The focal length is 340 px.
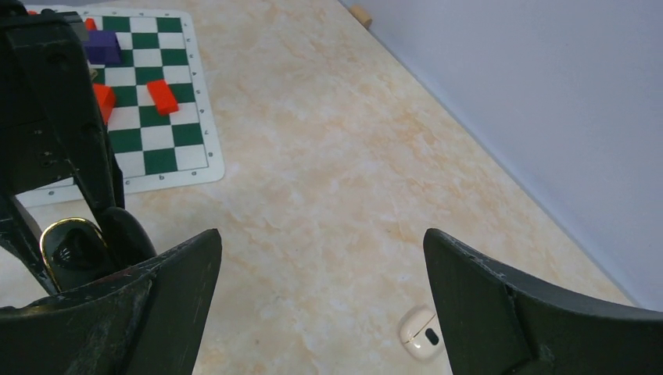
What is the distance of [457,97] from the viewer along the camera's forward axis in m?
0.625

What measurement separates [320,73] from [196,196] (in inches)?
11.97

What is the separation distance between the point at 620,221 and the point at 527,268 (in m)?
0.166

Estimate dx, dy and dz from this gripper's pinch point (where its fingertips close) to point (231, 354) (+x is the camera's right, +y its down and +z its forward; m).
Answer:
(-0.098, 0.147, 0.193)

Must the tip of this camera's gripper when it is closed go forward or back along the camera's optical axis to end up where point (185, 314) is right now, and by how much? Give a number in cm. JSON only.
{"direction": "back", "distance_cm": 3.9}

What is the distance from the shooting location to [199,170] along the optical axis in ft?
1.415

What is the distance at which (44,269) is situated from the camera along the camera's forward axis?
15.3cm

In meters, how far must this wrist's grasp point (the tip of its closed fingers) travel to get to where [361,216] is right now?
0.317

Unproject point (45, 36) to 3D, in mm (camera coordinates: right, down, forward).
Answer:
(-113, -61, 133)

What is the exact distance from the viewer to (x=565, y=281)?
0.499 metres

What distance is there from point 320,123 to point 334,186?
11.2cm

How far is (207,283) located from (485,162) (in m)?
0.554

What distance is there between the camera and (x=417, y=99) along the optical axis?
613mm

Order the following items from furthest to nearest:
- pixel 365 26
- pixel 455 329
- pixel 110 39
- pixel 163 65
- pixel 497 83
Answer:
pixel 365 26
pixel 497 83
pixel 163 65
pixel 110 39
pixel 455 329

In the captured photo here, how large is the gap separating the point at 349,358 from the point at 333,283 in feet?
0.271

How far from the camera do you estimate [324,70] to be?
586 millimetres

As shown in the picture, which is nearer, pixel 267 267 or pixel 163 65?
pixel 267 267

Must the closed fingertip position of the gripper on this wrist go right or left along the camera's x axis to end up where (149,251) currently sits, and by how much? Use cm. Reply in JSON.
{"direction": "left", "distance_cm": 8.0}

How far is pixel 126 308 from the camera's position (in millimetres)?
78

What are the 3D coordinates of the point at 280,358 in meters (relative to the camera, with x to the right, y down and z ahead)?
(-0.054, 0.176, 0.352)

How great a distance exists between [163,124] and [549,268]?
590 mm

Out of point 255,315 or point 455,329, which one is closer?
point 455,329

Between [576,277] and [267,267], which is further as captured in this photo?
[576,277]

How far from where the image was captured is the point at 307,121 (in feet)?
1.706

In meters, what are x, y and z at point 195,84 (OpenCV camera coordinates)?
(-0.200, -0.155, 0.496)

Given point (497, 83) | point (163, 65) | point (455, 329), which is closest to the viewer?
point (455, 329)

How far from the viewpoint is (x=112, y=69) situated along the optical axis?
471 millimetres
